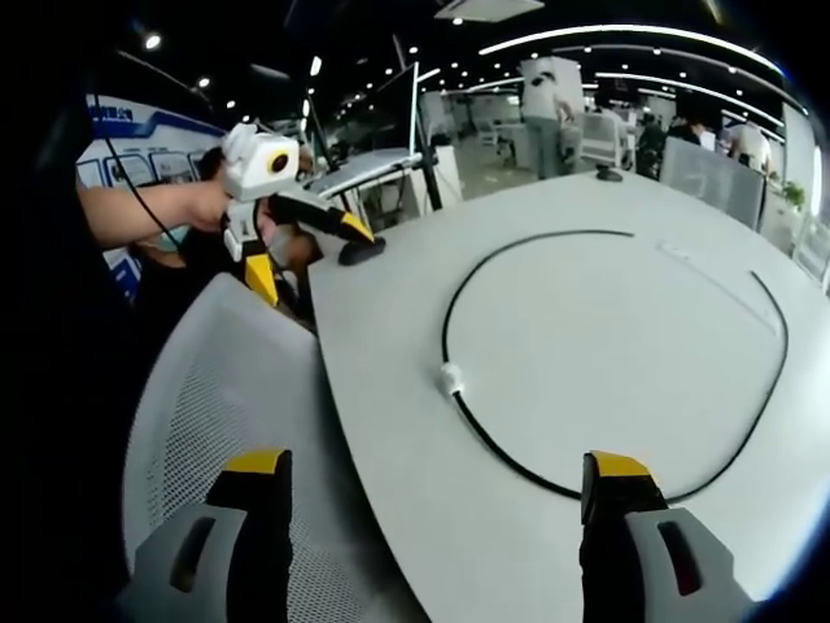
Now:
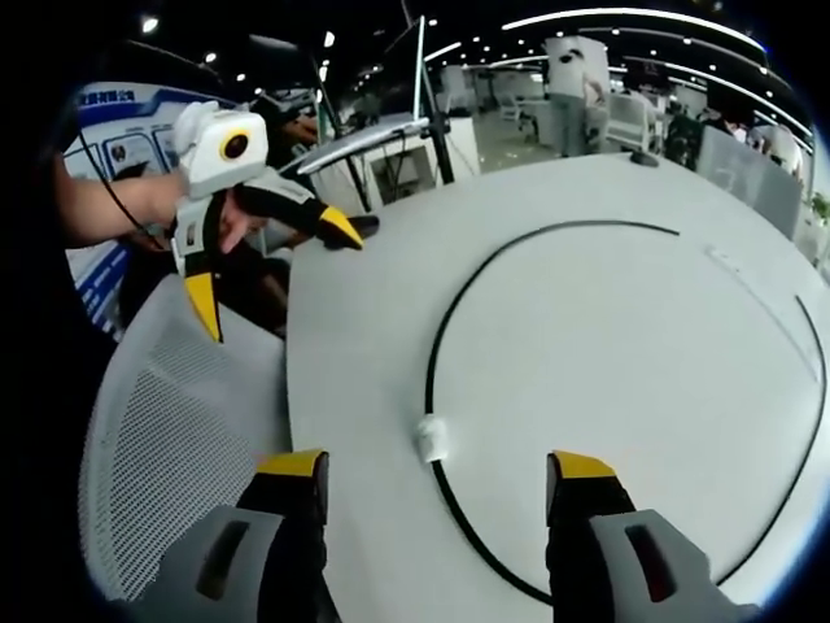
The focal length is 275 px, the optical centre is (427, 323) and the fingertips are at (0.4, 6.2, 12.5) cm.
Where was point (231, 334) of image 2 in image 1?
[272, 324]
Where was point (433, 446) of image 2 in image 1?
[453, 382]
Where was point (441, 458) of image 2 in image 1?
[460, 390]
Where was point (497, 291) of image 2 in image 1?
[487, 285]
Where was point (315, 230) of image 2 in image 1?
[338, 231]
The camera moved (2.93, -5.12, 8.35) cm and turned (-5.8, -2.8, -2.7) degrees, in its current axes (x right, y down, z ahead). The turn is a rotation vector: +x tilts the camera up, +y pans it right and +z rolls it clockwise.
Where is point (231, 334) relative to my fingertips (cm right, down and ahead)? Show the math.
In image 1: (272, 324)
Lens distortion: too large to triangulate
Depth ~ 24.6 cm
Right of the camera ~ -21.6 cm
Down from the camera ~ 1.2 cm
From the fingertips = (right, down, depth) - fingertips = (-21.6, 1.2, 24.6) - (0.4, 6.2, 12.5) = (-22.0, -5.0, 12.1) cm
Would closing now pinch that exact spot? no
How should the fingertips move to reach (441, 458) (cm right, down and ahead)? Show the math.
In image 1: (460, 390)
Lens distortion: too large to triangulate
Depth ~ 16.2 cm
Right of the camera ~ 0.9 cm
Down from the camera ~ 8.8 cm
From the fingertips = (right, down, depth) - fingertips = (0.9, 8.8, 16.2) - (0.4, 6.2, 12.5) = (0.5, 2.6, 3.7) cm
Would closing now pinch that exact spot? no
